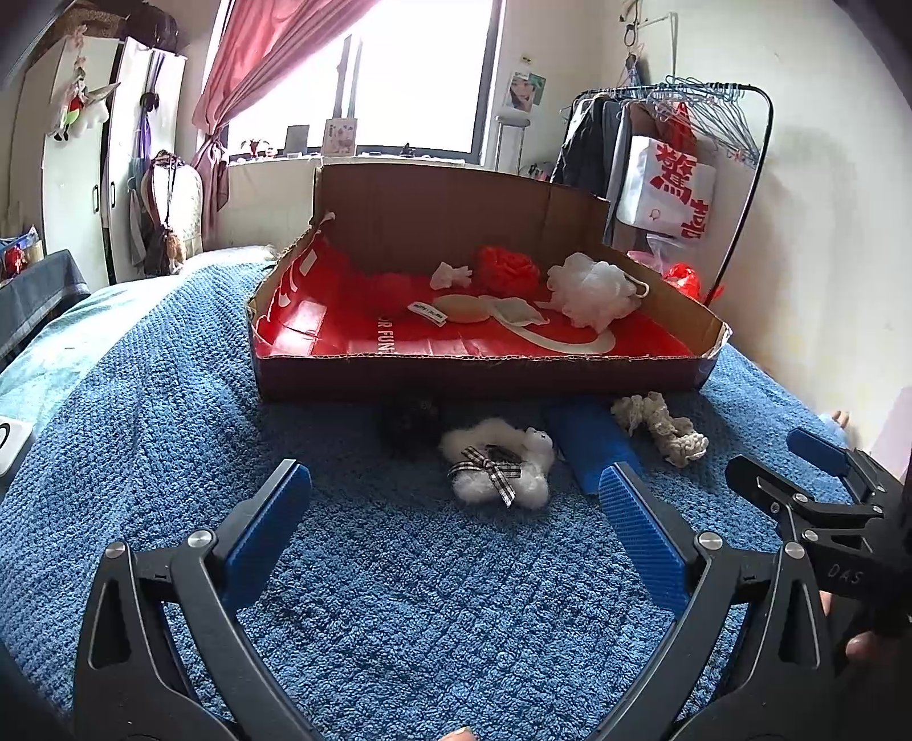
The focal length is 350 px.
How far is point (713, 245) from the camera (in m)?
0.965
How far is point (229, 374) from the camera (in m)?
0.215
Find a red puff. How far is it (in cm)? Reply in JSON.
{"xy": [508, 273], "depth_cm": 37.1}
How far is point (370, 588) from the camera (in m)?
0.114
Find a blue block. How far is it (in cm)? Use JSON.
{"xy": [584, 428], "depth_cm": 20.3}
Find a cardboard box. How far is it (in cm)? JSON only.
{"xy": [400, 217], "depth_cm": 38.7}
